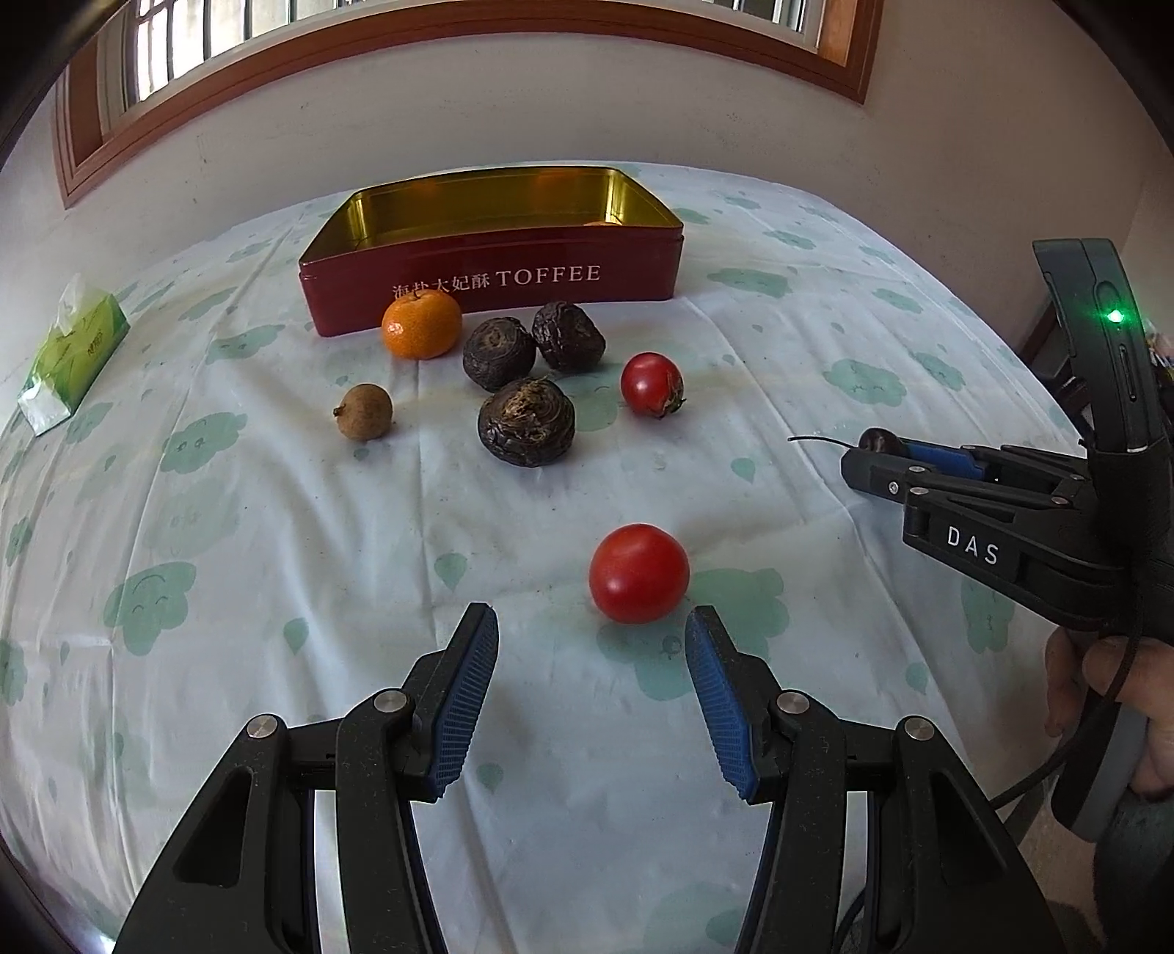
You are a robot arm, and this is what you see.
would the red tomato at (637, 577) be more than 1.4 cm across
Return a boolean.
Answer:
true
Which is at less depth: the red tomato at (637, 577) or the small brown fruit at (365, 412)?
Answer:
the red tomato
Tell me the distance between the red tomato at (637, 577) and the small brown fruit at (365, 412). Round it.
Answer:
13 cm
